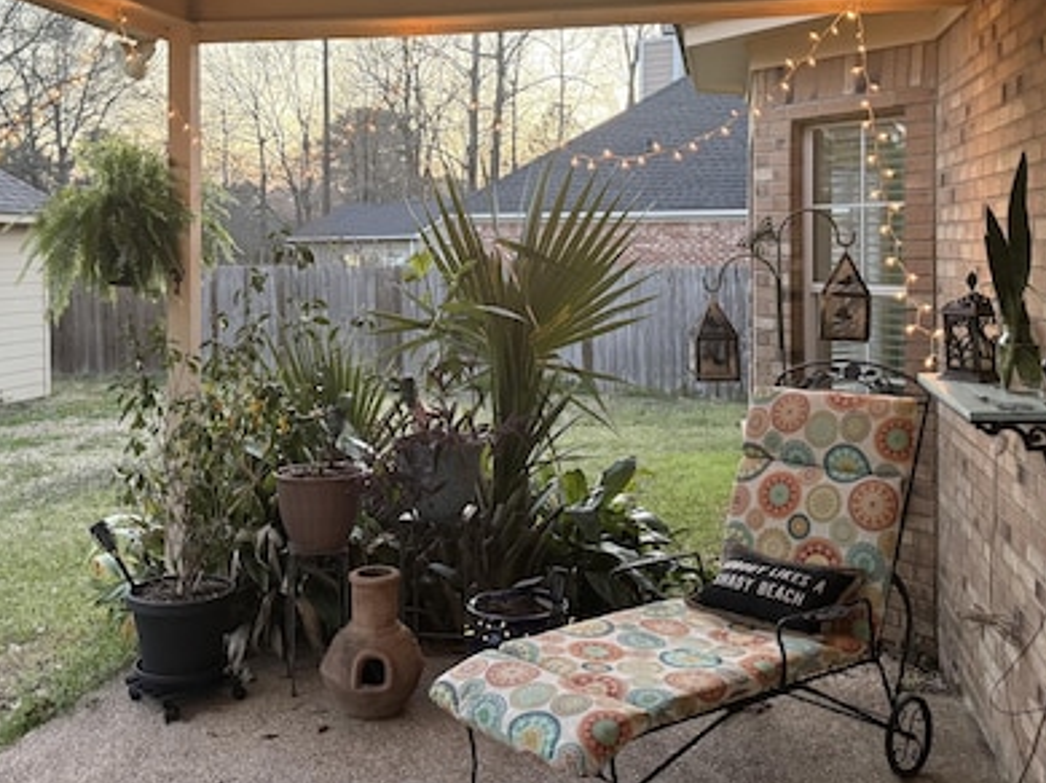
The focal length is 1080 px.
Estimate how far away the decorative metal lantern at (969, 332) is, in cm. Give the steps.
Edge pixels: (975, 270), (975, 377)
Actual span ≈ 31.3 cm
Span in pixels = 377 - 270 = 107 px
Depth = focal length * actual span / span in pixels = 1080 * 31.3 / 107 = 315.9 cm
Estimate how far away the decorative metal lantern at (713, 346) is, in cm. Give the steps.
Edge pixels: (714, 298), (714, 384)
Actual span ≈ 33.4 cm
Span in pixels = 384 - 298 = 86 px
Depth = focal length * actual span / span in pixels = 1080 * 33.4 / 86 = 419.4 cm
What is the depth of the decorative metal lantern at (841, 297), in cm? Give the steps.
Edge pixels: (845, 252), (844, 343)
Actual span ≈ 32.1 cm
Span in pixels = sqrt((845 - 844)^2 + (343 - 252)^2) = 91 px
Depth = focal length * actual span / span in pixels = 1080 * 32.1 / 91 = 381.0 cm
